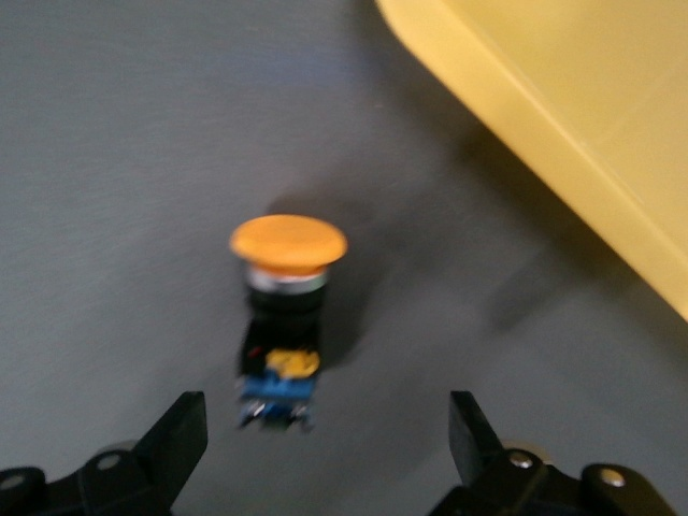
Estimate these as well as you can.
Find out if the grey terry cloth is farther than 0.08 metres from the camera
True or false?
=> I can't find the grey terry cloth in this picture.
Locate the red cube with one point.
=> I don't see the red cube anywhere in the frame.
